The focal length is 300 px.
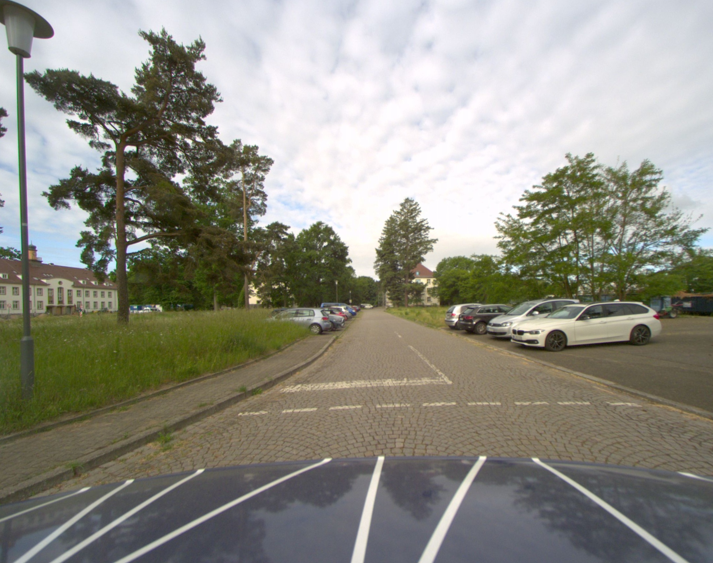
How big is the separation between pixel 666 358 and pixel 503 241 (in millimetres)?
11622

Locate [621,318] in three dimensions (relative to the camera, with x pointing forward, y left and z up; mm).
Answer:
(8691, -8343, -1171)

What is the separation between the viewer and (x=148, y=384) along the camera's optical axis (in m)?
5.55

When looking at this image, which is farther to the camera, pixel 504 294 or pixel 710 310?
pixel 710 310

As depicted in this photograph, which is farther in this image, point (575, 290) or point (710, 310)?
point (710, 310)

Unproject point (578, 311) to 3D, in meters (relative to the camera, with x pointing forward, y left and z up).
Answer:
(9.19, -7.27, -0.99)

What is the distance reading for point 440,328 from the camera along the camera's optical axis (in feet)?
62.3

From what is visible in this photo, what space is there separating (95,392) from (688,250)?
26017 mm

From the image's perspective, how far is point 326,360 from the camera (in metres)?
9.52

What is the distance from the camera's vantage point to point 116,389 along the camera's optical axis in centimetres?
513

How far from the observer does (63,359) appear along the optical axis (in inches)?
253

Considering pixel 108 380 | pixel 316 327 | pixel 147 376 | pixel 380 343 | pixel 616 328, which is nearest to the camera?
pixel 108 380

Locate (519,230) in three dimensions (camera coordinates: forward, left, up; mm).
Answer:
(19349, -10850, 3342)

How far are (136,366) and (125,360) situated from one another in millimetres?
833

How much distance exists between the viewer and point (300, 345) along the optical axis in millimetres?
12281

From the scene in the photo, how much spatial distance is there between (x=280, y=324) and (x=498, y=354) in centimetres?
814

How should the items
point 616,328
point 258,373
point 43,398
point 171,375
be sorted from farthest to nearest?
point 616,328 → point 258,373 → point 171,375 → point 43,398

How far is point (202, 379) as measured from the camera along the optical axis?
6.53 meters

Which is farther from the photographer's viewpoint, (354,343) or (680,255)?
(680,255)

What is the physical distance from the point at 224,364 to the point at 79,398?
2.73 meters

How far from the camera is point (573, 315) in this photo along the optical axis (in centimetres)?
1005

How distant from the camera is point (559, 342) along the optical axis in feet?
28.3

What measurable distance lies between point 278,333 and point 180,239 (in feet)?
40.0
